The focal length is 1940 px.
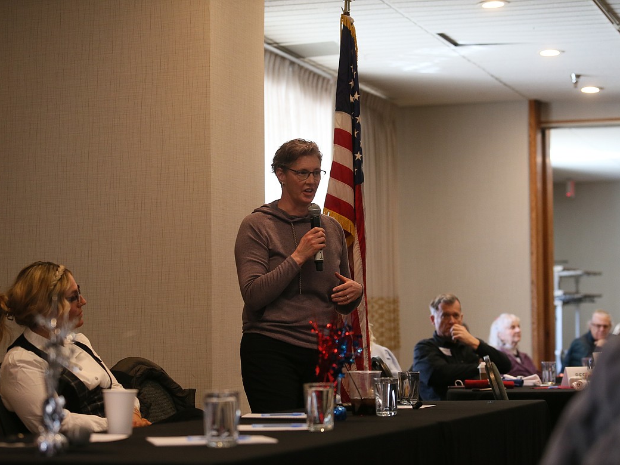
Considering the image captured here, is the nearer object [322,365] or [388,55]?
[322,365]

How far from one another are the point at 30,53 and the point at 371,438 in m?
5.17

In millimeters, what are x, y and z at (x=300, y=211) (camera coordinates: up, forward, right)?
(67, 6168, -29)

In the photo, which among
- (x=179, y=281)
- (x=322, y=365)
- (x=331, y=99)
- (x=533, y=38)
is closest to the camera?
(x=322, y=365)

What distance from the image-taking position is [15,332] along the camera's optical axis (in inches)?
327

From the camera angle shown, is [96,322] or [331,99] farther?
[331,99]

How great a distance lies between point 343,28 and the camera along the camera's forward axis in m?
8.71

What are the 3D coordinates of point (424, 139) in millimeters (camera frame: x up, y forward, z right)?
(816, 16915, 1004)

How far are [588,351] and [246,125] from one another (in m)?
8.27

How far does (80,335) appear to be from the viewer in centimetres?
616

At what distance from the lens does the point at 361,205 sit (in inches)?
328

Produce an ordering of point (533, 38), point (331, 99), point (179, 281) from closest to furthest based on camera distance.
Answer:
point (179, 281) → point (533, 38) → point (331, 99)

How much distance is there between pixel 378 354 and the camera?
10.6 metres

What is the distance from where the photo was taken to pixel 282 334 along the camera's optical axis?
5.77 m

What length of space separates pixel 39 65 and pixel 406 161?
867cm

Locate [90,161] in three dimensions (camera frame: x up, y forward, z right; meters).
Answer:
(0.30, 8.28, -0.94)

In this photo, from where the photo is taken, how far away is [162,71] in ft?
27.0

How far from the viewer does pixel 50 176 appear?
8.40 metres

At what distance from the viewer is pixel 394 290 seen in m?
16.5

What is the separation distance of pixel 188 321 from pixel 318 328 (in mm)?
2239

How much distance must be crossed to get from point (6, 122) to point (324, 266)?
298 centimetres

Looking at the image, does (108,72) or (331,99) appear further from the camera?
(331,99)

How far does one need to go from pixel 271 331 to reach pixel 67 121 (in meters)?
2.89
